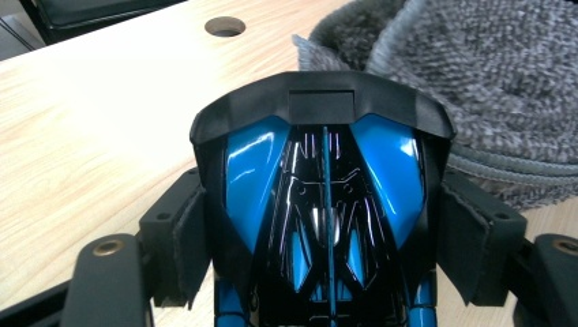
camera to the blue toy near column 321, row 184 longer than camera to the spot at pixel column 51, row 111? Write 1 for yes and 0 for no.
0
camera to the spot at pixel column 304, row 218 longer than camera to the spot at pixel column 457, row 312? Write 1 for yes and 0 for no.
0
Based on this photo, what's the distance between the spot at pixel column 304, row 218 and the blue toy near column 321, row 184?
1.0cm.
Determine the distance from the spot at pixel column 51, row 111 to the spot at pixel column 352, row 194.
29.3cm.
